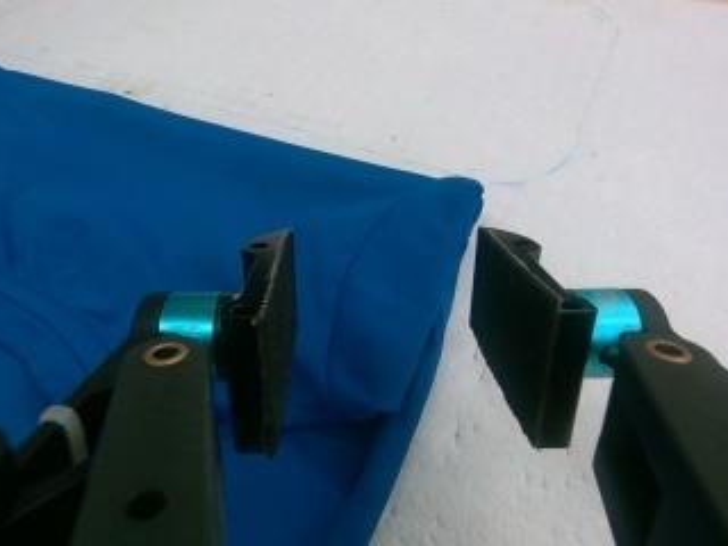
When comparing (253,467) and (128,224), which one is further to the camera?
(128,224)

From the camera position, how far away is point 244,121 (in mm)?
244

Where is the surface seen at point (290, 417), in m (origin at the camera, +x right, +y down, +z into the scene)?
(-0.022, 0.042, 0.142)

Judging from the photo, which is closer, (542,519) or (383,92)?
(542,519)

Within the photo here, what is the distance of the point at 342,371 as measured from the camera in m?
0.14

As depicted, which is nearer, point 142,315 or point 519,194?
point 142,315

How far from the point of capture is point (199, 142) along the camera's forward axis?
0.686 feet

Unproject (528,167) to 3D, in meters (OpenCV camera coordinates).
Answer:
(0.070, -0.045, 0.214)

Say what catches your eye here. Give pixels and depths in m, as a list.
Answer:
- shirt (83,228): 0.180 m

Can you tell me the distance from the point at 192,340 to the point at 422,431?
0.296 feet

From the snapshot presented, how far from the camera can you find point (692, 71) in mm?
253

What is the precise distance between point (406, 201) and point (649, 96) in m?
0.15

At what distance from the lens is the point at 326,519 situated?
129 millimetres

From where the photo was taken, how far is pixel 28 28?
12.92 inches

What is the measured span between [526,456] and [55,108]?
0.24 metres

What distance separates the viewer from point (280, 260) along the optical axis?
0.311 feet

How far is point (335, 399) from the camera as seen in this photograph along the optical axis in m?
0.14

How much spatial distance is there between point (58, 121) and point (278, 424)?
0.687ft
